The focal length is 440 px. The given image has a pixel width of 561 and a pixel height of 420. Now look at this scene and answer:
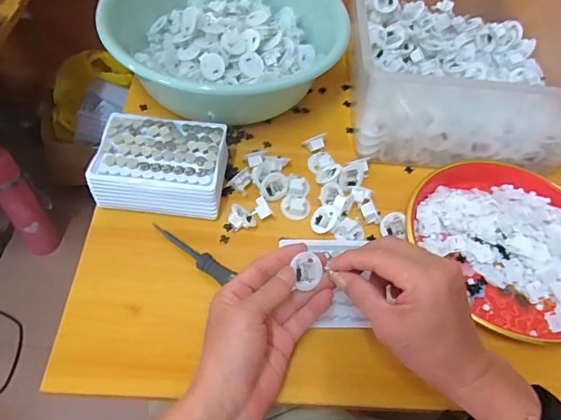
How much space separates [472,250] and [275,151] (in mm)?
247

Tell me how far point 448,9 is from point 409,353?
0.48m

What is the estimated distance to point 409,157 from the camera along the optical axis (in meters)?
0.53

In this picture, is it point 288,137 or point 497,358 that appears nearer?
point 497,358

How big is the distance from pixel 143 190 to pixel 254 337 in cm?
20.3

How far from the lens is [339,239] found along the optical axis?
0.47 m

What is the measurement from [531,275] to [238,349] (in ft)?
1.06

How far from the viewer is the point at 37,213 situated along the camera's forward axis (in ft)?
2.71

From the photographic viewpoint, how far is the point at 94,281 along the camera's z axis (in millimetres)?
408

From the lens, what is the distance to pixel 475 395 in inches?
12.22

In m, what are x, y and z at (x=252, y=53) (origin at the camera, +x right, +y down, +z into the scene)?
(-0.035, -0.196, 0.560)

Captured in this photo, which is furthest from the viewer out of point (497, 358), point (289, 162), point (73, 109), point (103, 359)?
point (73, 109)

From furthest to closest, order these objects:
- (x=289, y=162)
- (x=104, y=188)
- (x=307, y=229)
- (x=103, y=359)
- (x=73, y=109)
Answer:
(x=73, y=109) > (x=289, y=162) > (x=307, y=229) > (x=104, y=188) > (x=103, y=359)

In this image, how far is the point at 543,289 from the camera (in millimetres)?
445

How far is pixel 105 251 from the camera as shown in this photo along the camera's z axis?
0.43m

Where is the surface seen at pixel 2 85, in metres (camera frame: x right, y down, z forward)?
(-0.598, -0.267, 0.933)

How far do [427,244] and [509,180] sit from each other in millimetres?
147

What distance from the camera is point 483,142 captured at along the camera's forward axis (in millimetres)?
515

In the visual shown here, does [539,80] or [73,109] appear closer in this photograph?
[539,80]

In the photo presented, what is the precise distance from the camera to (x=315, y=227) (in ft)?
1.54

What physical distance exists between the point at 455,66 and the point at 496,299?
12.65 inches

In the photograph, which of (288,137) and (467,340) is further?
(288,137)

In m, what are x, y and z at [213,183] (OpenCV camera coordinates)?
(-0.068, -0.026, 0.438)
